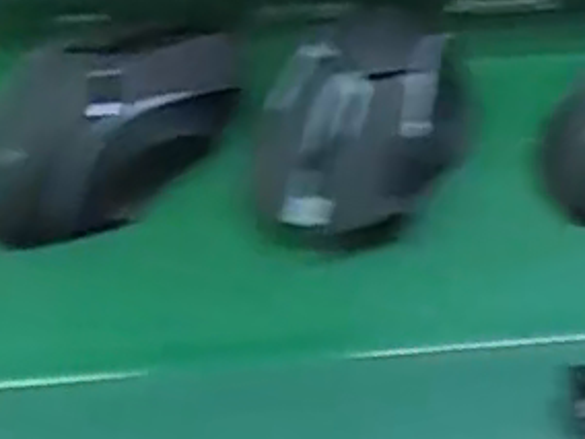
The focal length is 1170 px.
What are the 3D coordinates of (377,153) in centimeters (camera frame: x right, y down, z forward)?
(3.1, -2.4, 41.7)

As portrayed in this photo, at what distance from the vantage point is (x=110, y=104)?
42.8 cm

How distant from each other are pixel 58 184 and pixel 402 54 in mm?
134

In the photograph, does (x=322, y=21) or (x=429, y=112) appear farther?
(x=322, y=21)

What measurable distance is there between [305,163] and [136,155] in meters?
0.065

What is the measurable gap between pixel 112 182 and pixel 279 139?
6.3cm

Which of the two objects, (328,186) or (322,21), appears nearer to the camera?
(328,186)

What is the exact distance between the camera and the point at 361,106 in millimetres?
422

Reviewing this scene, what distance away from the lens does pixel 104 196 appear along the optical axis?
17.05 inches

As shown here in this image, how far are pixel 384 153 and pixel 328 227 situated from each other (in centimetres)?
3.4

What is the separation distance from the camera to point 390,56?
434 mm

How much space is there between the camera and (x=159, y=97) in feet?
1.444

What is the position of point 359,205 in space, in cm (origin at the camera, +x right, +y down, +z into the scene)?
(2.4, -0.5, 41.5)

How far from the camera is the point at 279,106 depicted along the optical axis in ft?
1.427

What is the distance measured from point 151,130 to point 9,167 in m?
0.052

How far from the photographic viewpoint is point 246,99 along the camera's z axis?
0.460 m

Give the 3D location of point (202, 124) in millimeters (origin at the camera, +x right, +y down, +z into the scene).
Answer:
(-34, -36, 454)

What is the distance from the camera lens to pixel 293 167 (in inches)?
16.58

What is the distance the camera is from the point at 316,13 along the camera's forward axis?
478 mm
